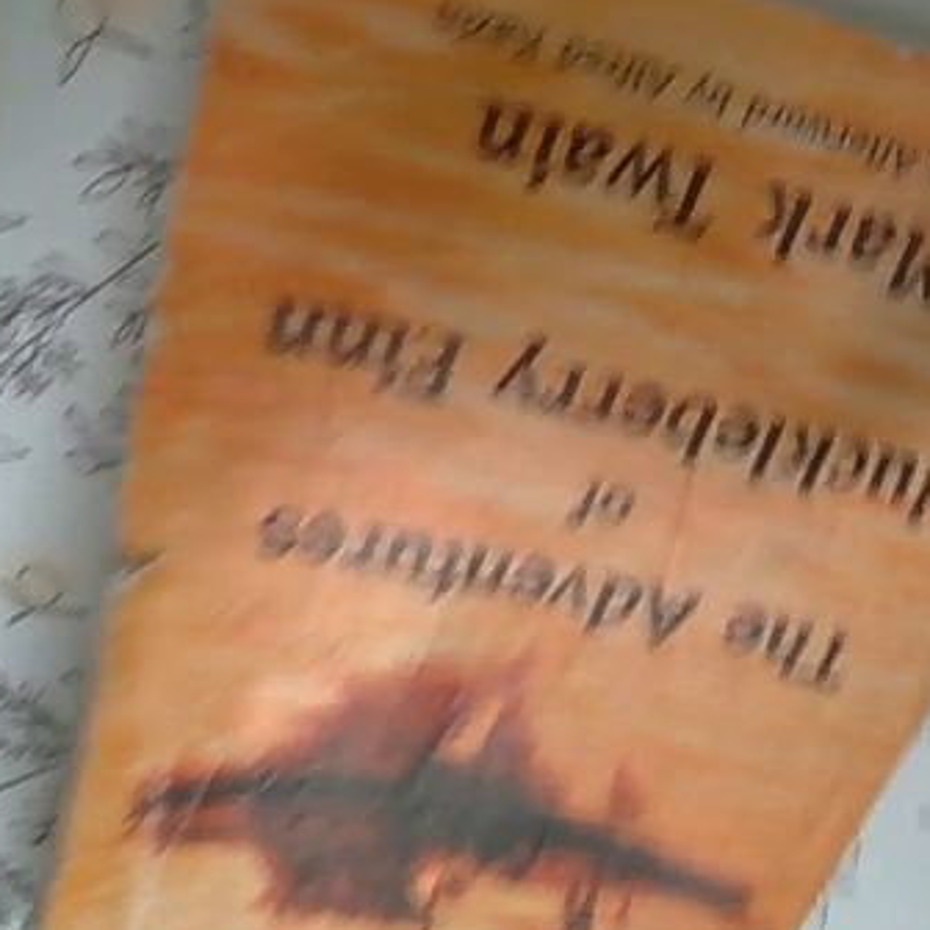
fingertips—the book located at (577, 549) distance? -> approximately 4.2 cm
